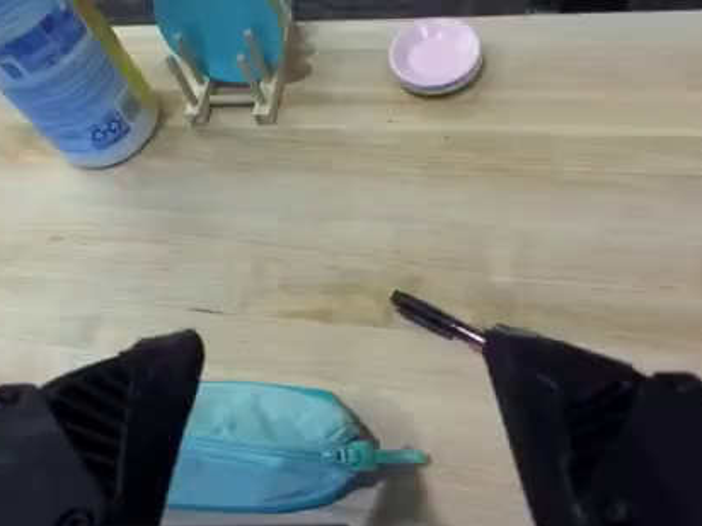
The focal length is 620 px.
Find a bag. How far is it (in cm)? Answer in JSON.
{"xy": [276, 451], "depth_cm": 36.0}
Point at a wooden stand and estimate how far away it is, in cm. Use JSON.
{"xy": [208, 92], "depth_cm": 58.8}
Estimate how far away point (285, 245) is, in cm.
51.6
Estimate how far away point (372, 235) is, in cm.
50.3
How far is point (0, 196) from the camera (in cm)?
60.7
